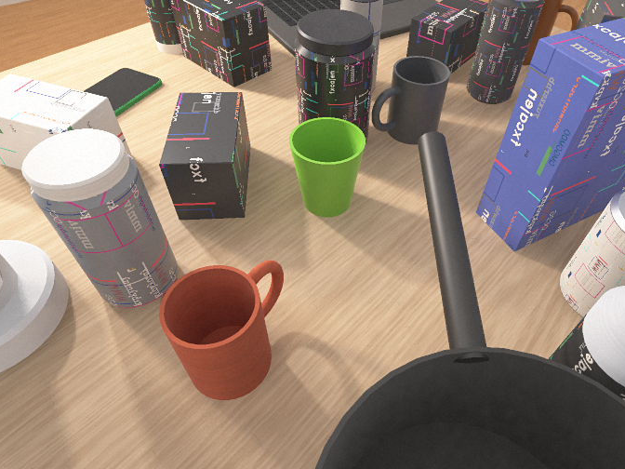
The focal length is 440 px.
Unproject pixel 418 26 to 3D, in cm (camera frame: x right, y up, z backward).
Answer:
(15.3, 30.0, -62.7)

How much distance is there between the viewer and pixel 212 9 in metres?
0.59

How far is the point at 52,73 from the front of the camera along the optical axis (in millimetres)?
671

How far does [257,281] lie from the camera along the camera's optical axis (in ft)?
1.10

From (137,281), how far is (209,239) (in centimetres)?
9.5

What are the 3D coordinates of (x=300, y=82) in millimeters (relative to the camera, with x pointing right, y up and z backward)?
(-12, 165, -484)

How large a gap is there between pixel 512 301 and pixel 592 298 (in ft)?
0.22

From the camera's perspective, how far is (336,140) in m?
0.47

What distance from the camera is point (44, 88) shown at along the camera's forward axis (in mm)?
503

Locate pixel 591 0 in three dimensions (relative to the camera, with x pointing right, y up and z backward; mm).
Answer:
(322, 271, -484)

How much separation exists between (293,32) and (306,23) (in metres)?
0.30

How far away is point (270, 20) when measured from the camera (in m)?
0.76

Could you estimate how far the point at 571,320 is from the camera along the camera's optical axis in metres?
0.38

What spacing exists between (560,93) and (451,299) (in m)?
0.19

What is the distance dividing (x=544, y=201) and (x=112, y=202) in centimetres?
35.4

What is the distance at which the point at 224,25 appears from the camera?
579mm

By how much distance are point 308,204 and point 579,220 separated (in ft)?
0.97

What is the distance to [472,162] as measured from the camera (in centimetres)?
53.0
